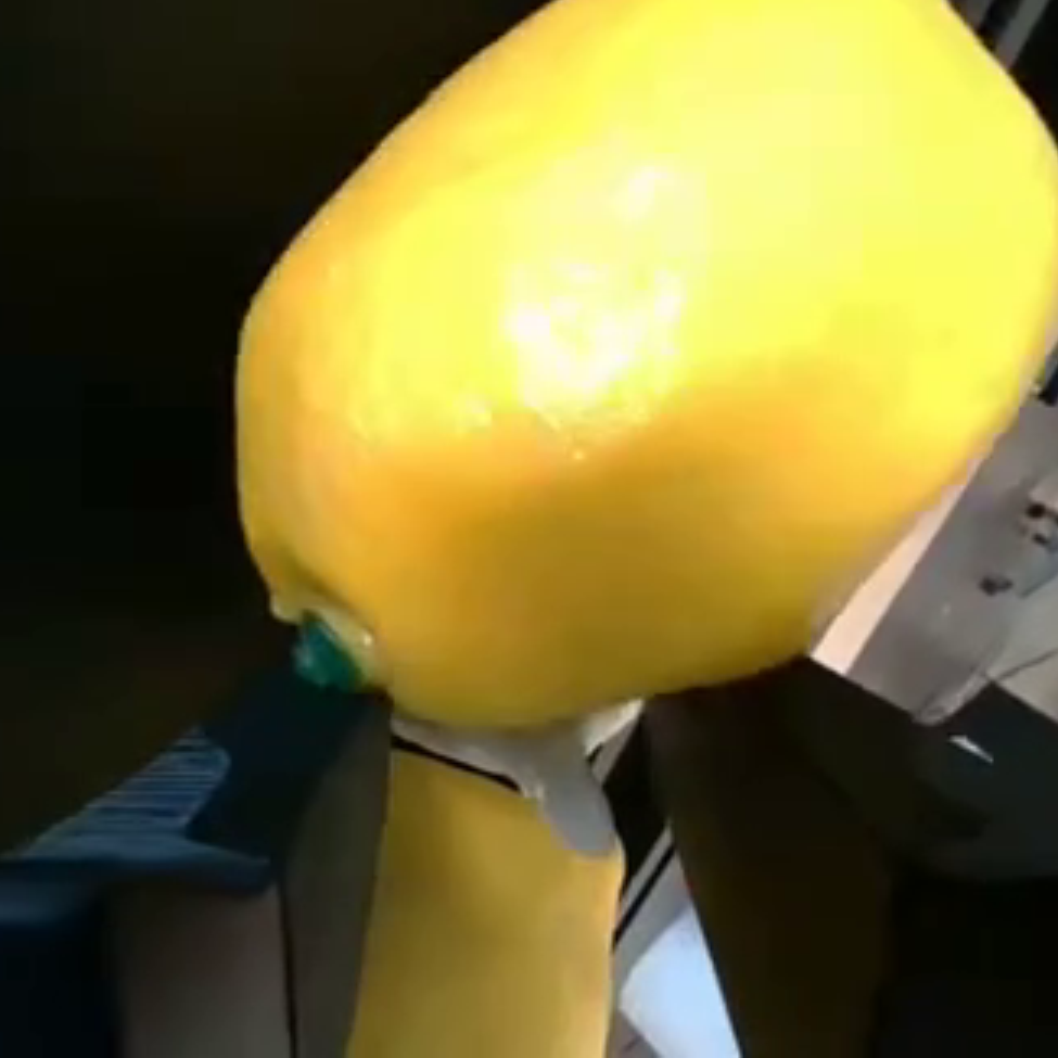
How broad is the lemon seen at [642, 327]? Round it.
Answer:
About 6 cm.
